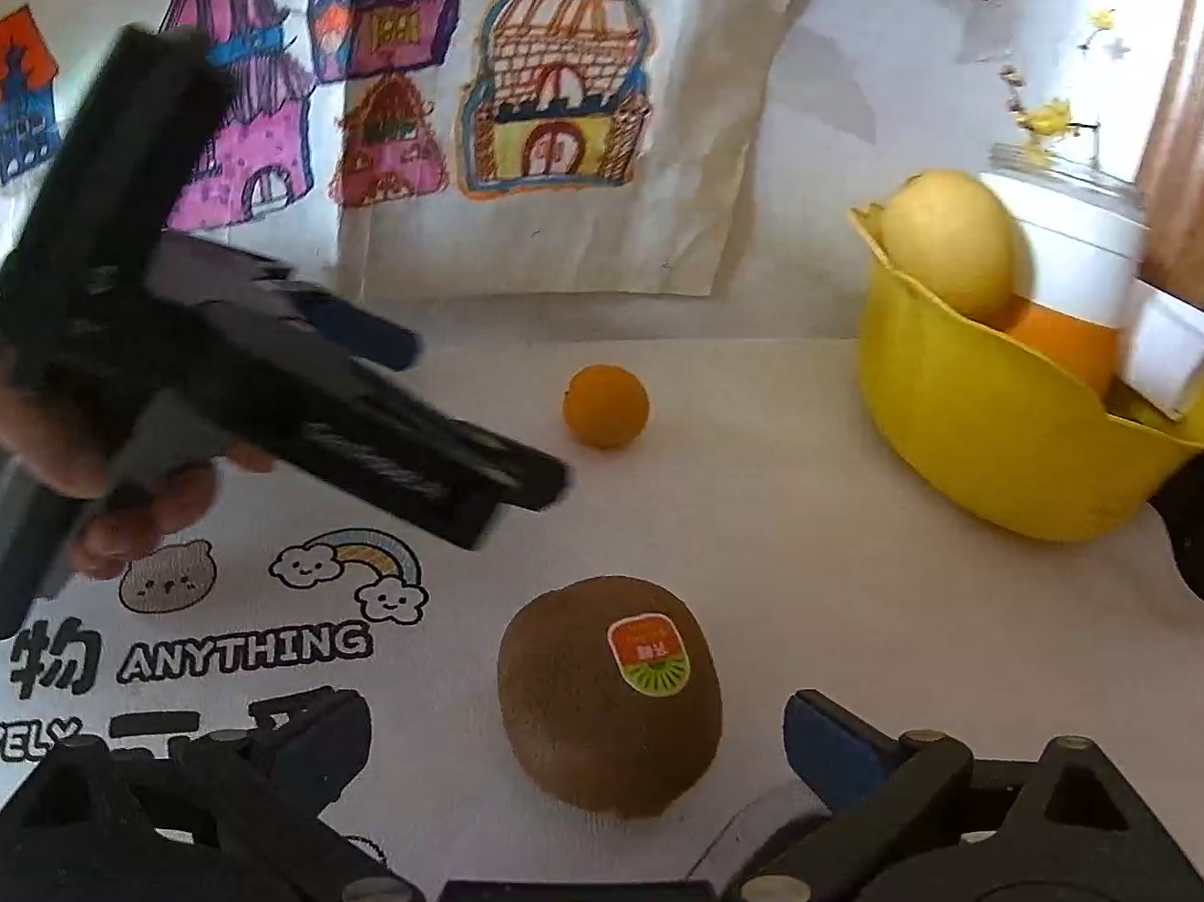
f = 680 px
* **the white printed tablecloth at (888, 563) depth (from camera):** 25.1cm
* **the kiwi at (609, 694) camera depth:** 15.1cm
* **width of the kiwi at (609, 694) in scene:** 5.5cm
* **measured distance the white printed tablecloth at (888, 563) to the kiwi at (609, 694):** 15.5cm
